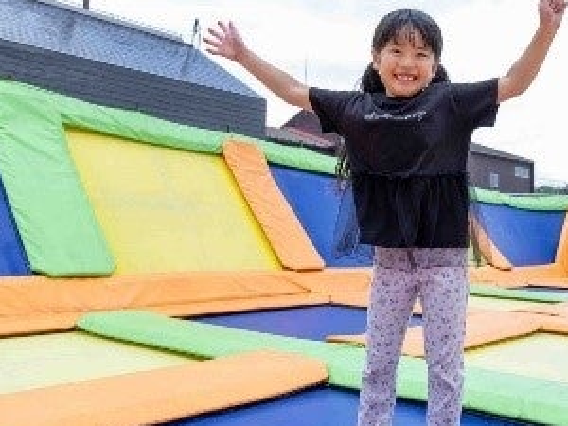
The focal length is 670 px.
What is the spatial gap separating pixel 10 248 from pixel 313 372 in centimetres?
230

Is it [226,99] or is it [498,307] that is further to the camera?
[226,99]

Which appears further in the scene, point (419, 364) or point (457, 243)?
point (419, 364)

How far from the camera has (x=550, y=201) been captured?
353 inches

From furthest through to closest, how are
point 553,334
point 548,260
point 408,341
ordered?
point 548,260, point 553,334, point 408,341

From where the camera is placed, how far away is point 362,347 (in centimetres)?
289

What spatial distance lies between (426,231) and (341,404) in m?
1.00

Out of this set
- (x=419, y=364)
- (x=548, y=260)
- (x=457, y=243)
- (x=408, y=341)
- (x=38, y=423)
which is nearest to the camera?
(x=457, y=243)

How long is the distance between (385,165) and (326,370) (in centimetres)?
121

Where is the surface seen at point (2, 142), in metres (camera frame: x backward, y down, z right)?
(-4.33, -0.42, -1.62)

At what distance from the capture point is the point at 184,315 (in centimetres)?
411

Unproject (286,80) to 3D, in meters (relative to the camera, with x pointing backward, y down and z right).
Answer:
(-1.52, -0.30, 0.01)

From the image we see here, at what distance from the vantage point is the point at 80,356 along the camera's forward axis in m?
2.97

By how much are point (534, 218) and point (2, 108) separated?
6820mm

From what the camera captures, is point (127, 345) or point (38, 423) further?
point (127, 345)

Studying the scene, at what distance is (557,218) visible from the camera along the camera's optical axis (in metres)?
8.86

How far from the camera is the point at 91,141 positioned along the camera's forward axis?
494cm

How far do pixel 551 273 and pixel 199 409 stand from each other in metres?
6.92

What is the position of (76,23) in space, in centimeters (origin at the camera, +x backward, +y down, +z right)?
(-1086, -289, -305)

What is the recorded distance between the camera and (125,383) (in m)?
2.21

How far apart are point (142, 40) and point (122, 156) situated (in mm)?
7175

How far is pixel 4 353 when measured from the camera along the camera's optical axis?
10.1 ft

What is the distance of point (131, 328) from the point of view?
336cm
